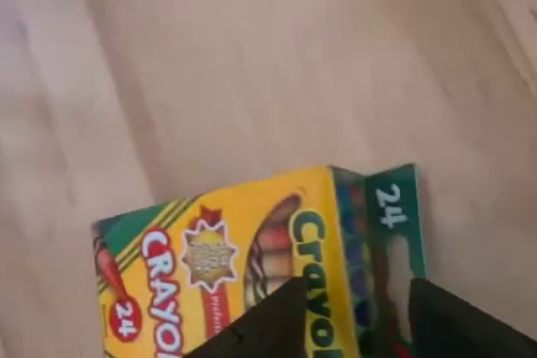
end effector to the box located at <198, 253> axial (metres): 0.015
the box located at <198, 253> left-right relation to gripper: left
